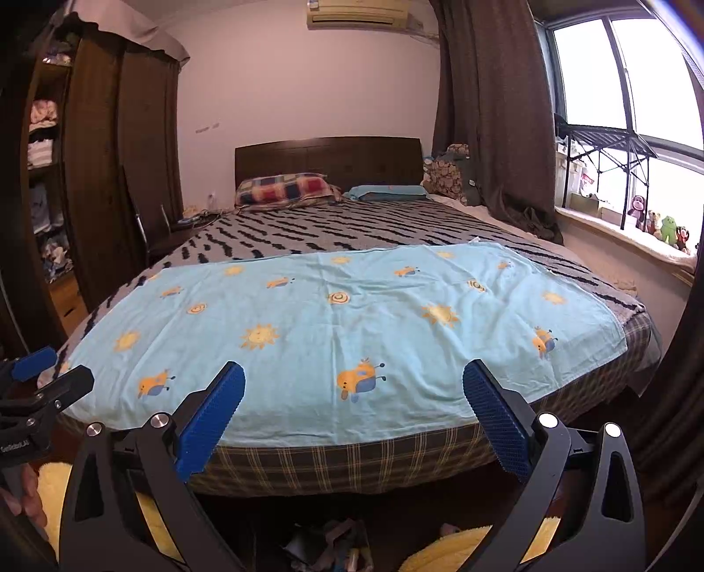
The spot at (346, 100): more than 80 cm from the lens or not? Return a boolean.
=> True
What's the camera depth reading for the spot at (353, 431)? I need it in cm.
=> 27.4 cm
What's the z-distance of the spot at (428, 515) from the camera? I need it in cm.
=> 45.9 cm
how far is the spot at (353, 431) from the spot at (428, 515) in real life
I need it in cm.
=> 46.0 cm
Could you check if the spot at (162, 406) is closer to the camera than 10 cm? Return a boolean.
=> False
Which is the closer of the two, the spot at (488, 210) or the spot at (398, 106)?
=> The spot at (488, 210)
